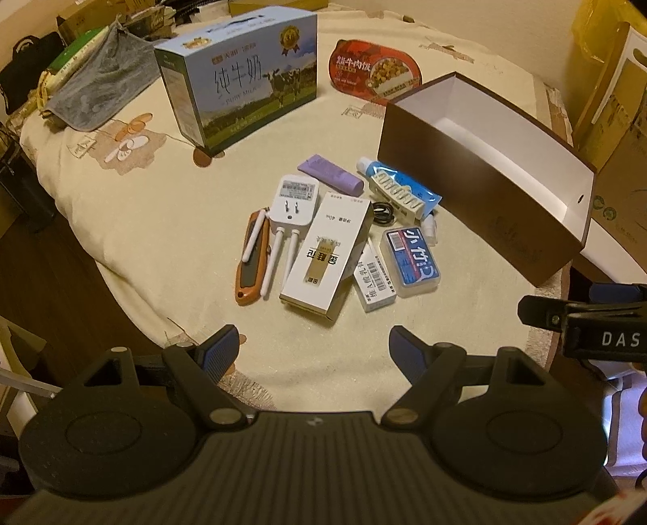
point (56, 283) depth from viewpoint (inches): 34.7
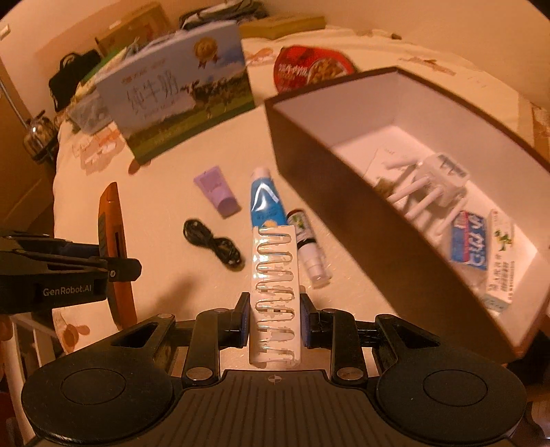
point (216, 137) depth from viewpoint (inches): 17.8
